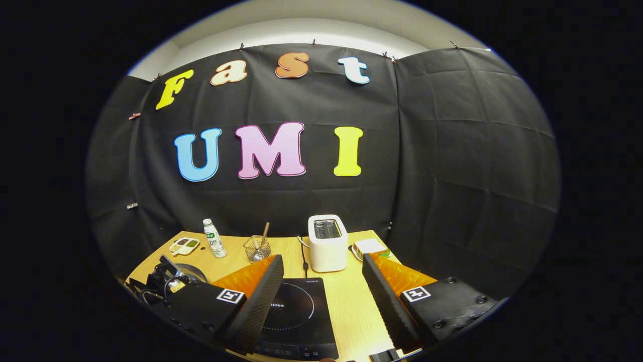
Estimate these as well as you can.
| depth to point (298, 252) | 64 centimeters |
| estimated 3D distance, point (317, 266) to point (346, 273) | 11 centimeters |
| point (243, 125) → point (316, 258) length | 81 centimeters |
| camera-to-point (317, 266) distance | 49 centimeters |
